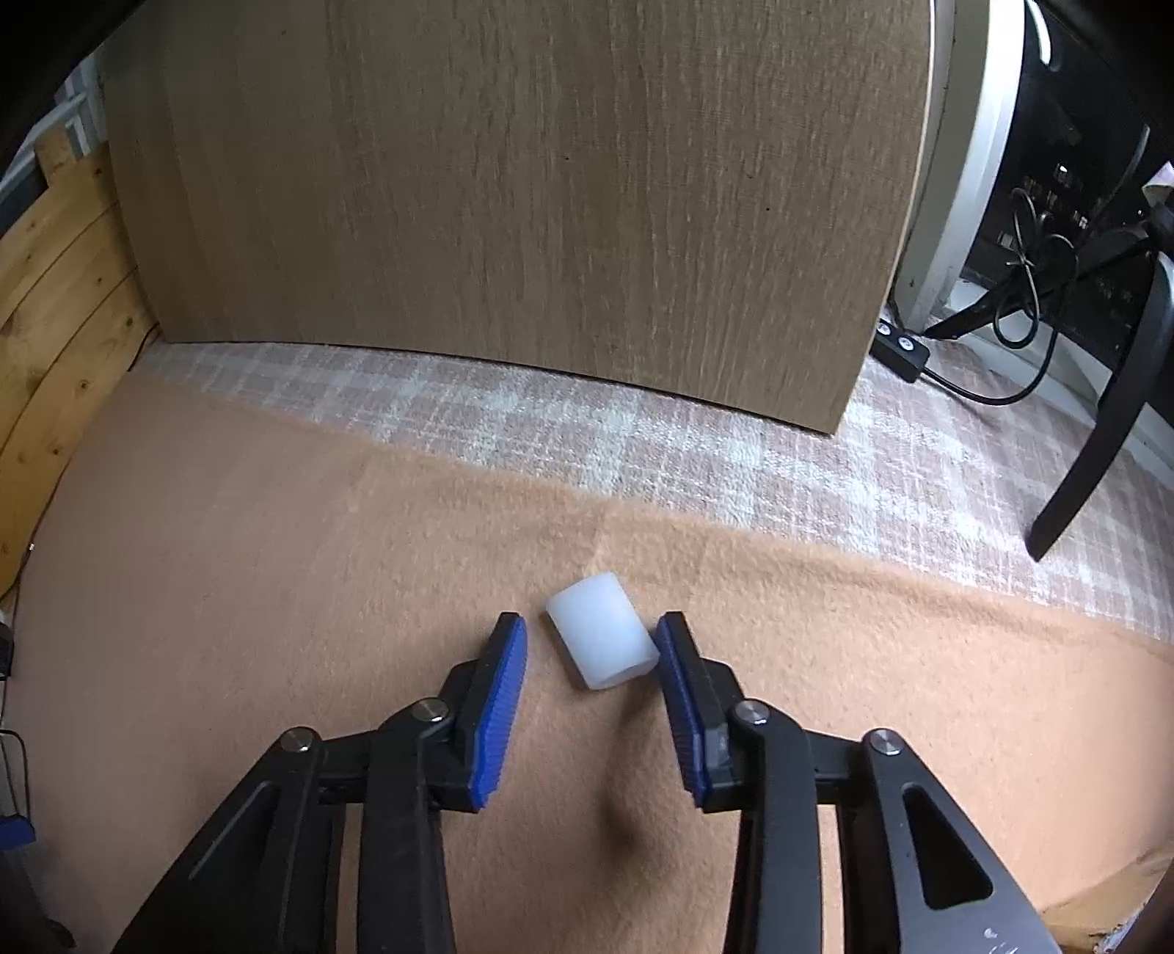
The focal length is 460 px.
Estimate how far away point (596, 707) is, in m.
0.110
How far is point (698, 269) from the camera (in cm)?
12.5
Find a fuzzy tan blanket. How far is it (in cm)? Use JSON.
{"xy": [219, 558], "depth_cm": 14.2}
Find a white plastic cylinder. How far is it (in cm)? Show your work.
Pixel: (602, 641)
Edges: (574, 584), (628, 680)
Span in pixels = √((628 − 574)² + (680 − 584)²) = 110 px
Actual span ≈ 2.9 cm
Depth = focal length × actual span ÷ span in pixels = 460 × 2.9 ÷ 110 = 12.1 cm
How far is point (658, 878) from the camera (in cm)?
8.5
